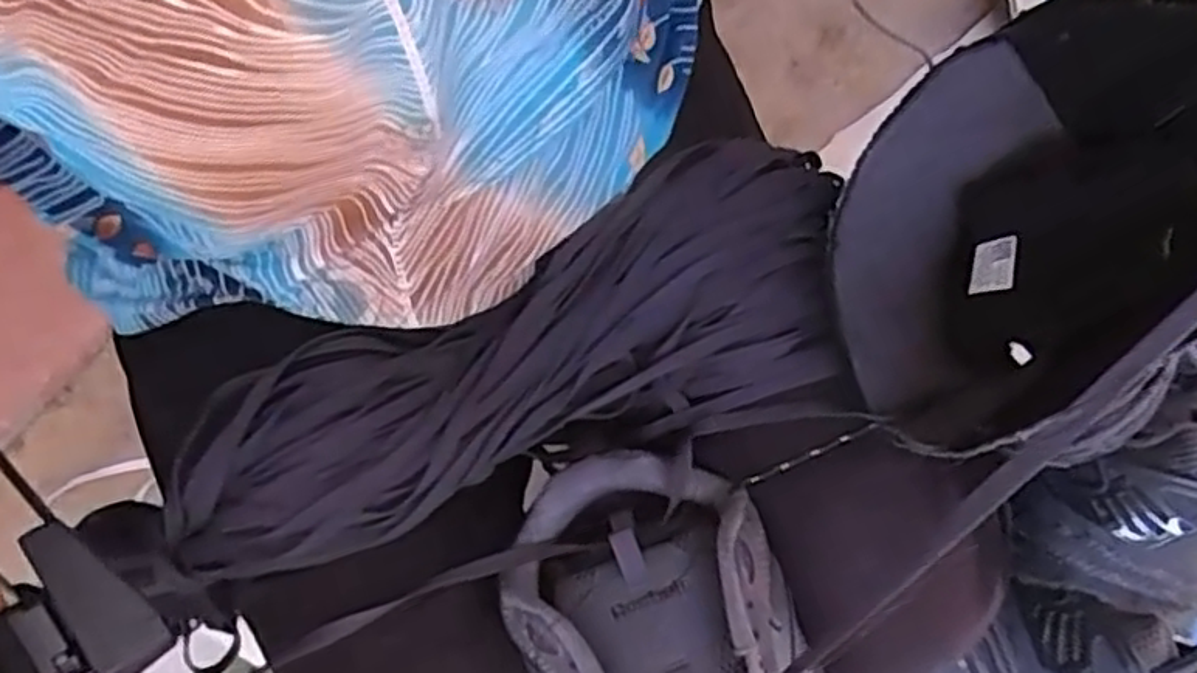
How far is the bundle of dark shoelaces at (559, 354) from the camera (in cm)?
42.0
